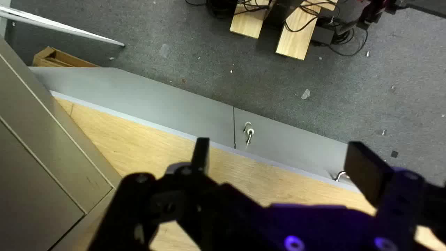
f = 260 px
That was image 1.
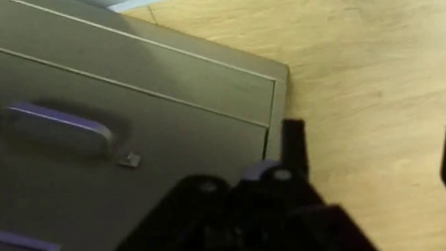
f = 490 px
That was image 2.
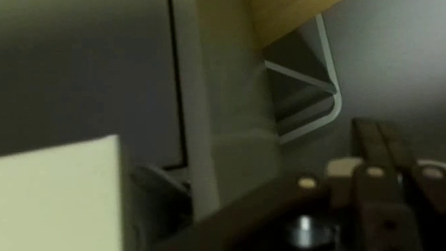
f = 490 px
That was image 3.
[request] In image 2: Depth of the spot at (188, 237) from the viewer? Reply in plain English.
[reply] The camera is separated from the spot at (188, 237) by 102 millimeters.
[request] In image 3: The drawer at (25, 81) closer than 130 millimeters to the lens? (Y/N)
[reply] N
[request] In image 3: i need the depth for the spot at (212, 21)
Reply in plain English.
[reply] The depth of the spot at (212, 21) is 370 millimeters.
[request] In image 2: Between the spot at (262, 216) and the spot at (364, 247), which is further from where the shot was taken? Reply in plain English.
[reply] Between the spot at (364, 247) and the spot at (262, 216), the more distant from the lens is the spot at (262, 216).
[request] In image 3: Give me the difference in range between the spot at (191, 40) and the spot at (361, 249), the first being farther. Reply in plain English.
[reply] Relative to the spot at (361, 249), the spot at (191, 40) is further back by 214 millimeters.
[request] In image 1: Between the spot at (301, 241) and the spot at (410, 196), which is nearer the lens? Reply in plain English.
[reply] In the depth comparison of the spot at (410, 196) and the spot at (301, 241), the closer one is the spot at (301, 241).
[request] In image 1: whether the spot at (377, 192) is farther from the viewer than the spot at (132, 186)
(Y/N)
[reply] Y
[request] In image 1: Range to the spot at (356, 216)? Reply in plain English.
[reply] Relative to the camera, the spot at (356, 216) sits at a depth of 92 millimeters.
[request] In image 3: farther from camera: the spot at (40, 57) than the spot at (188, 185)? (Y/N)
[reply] Y
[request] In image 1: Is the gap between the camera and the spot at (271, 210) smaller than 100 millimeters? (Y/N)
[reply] Y
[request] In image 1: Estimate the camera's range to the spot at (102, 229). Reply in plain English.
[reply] The depth of the spot at (102, 229) is 81 millimeters.
